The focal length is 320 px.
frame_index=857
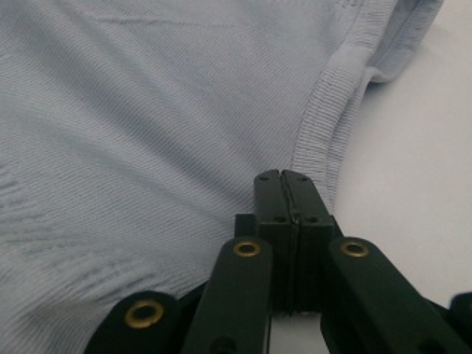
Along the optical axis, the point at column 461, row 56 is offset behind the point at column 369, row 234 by 6.6 cm.
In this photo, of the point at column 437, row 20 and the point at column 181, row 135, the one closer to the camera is the point at column 181, row 135.
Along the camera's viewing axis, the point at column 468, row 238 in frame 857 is 12.3 cm out.
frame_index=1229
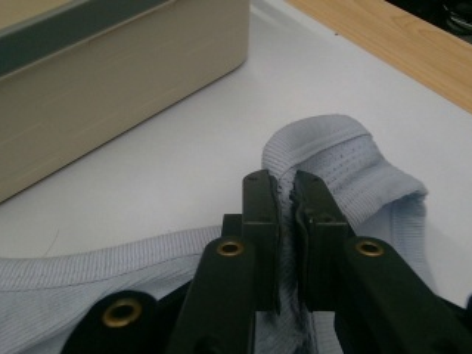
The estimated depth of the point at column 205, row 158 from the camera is 20.2 cm.
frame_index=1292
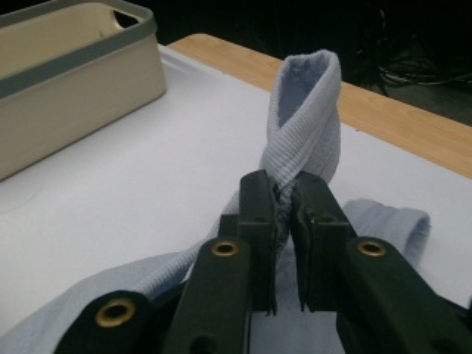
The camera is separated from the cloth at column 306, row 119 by 10.4 cm.
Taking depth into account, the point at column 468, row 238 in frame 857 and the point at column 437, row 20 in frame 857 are 15.7 cm apart.
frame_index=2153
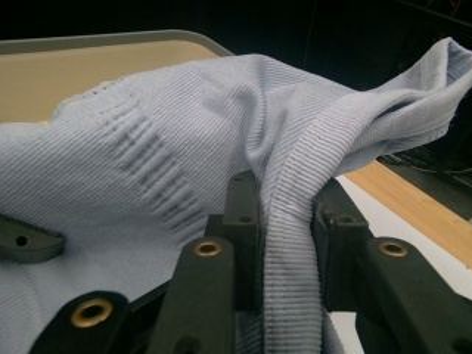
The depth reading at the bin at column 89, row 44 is 35.4 cm.
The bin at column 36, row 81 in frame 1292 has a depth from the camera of 29.4 cm.
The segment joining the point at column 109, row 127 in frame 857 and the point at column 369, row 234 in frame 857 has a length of 10.3 cm.
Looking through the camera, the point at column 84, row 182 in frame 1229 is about 20.0 cm away.
